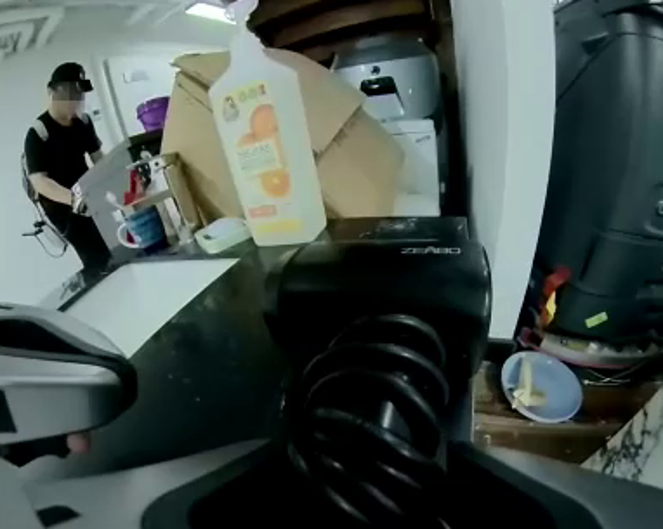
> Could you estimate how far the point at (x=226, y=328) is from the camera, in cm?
22.4 cm.
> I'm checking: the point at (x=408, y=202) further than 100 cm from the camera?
No.
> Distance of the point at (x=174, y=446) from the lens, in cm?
12.8 cm.
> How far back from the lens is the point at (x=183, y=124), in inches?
16.3 in.
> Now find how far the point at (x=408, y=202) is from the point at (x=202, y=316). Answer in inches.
25.6 in.
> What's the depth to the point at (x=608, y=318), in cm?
48.0 cm.
